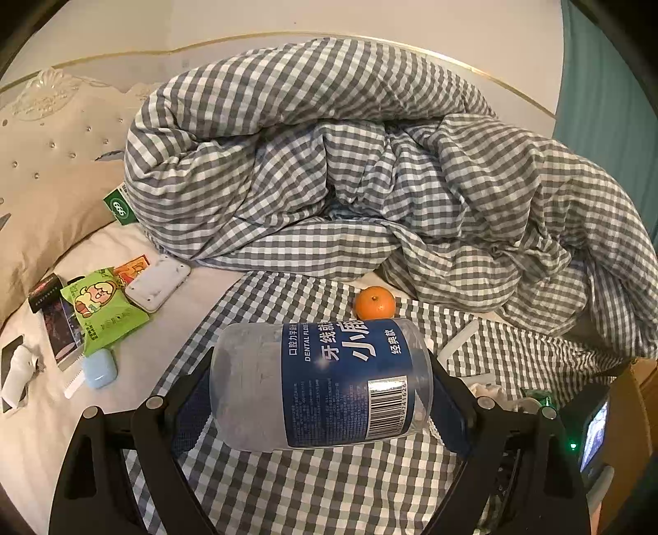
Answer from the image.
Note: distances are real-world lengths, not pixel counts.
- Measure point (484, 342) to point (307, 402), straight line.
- 363 millimetres
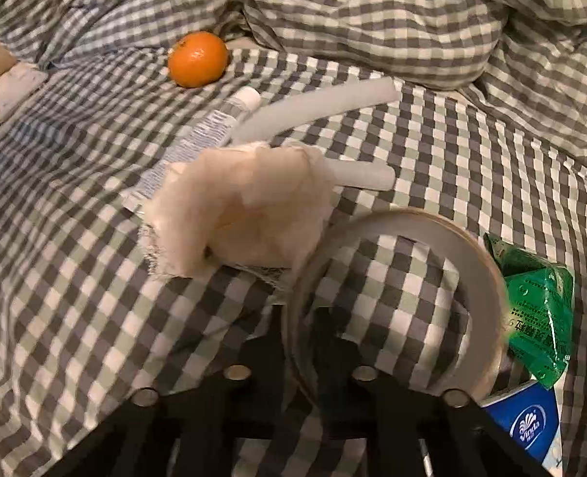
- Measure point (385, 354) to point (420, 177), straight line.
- 109 millimetres
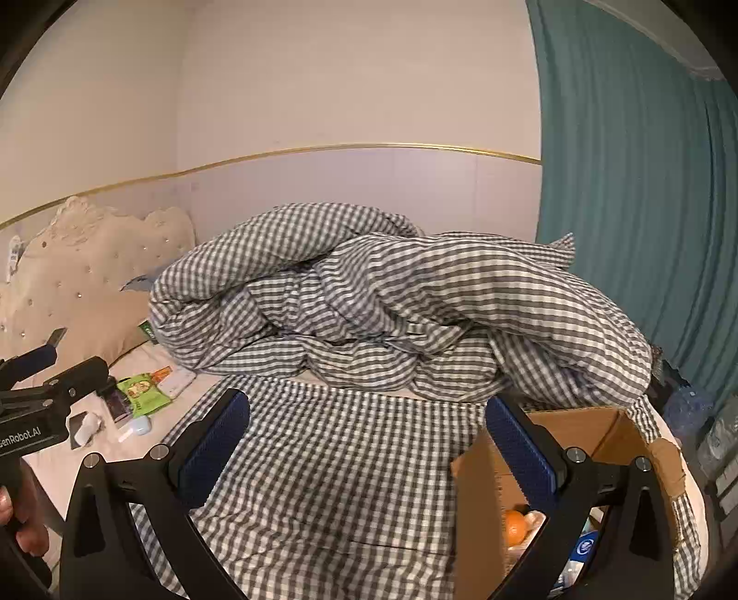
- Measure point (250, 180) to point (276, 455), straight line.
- 1405 millimetres
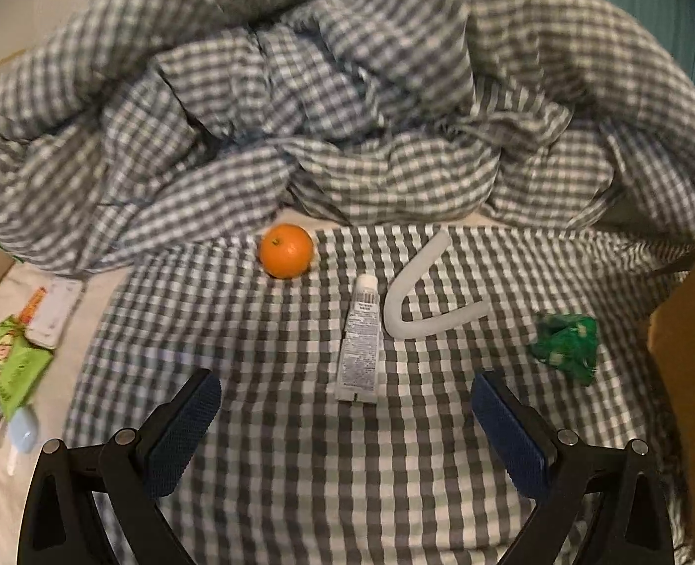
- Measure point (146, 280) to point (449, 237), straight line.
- 344 millimetres
